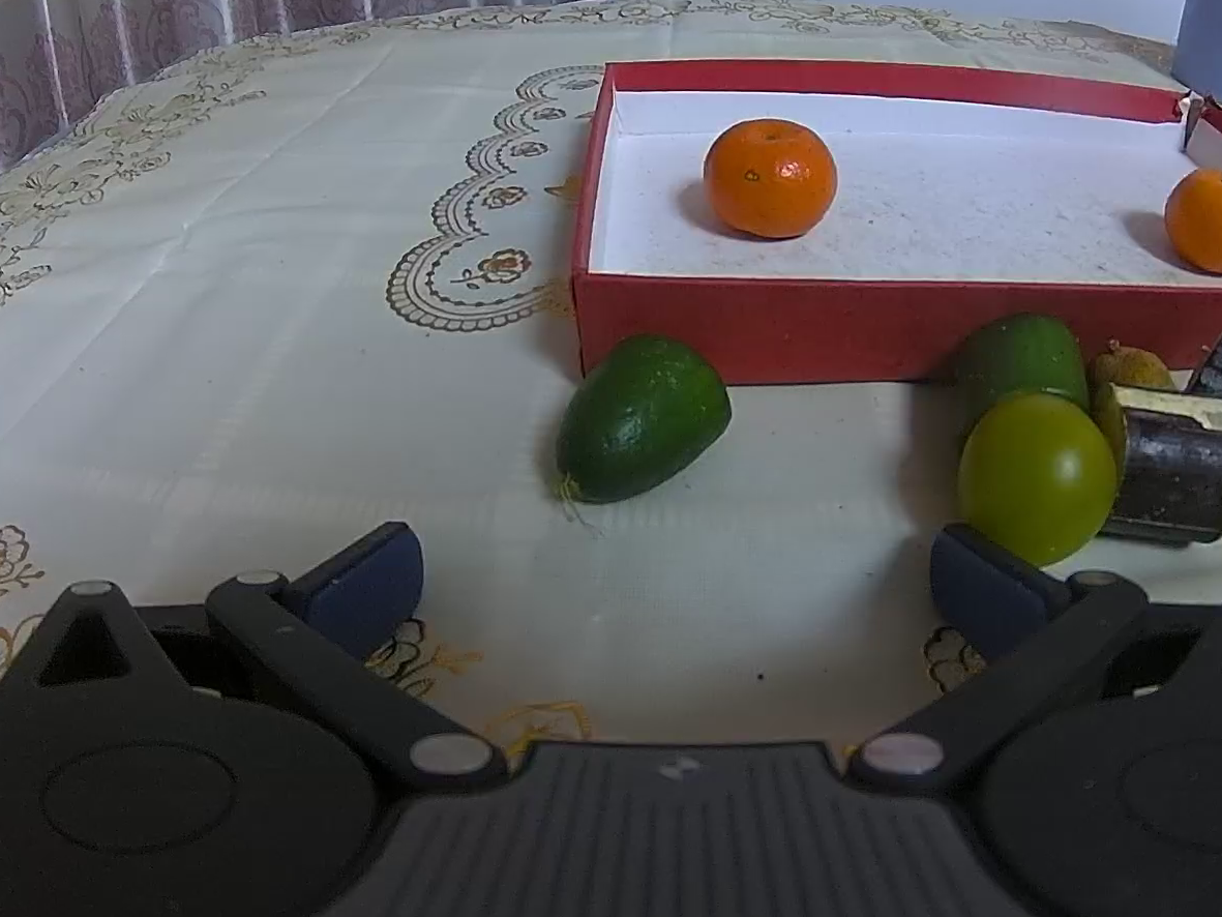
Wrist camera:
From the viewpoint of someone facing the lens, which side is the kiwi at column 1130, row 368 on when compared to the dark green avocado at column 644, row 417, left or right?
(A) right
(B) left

(B) left

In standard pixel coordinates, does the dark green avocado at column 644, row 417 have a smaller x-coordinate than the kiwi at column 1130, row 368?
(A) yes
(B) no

(A) yes

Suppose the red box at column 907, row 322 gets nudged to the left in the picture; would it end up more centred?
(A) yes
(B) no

(A) yes

